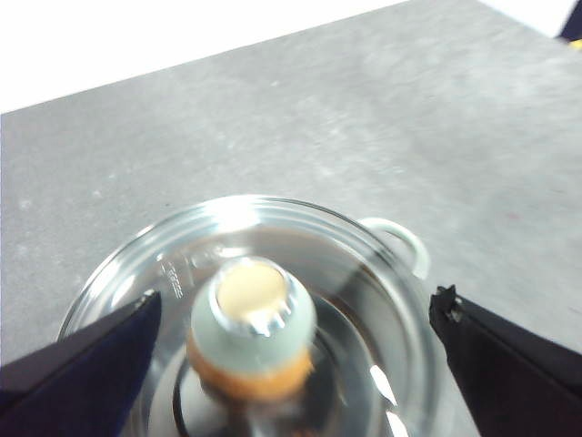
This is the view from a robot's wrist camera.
Q: If a laser pointer held at the knob seen at column 252, row 309 put its dot on the lid seen at column 364, row 300, in which direction across the image was it shining, left or right? Return JSON.
A: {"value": "right"}
Q: Putting the lid seen at column 364, row 300 and the knob seen at column 252, row 309 in a lunchbox without changing their sideways order in the image, on which side does the knob seen at column 252, row 309 end up: left or right? Return JSON.
A: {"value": "left"}
Q: With a depth crop keeping only points farther than some threshold, which of the lid seen at column 364, row 300 or the knob seen at column 252, row 309 could be kept while the other is removed? Return JSON.
A: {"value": "the lid"}
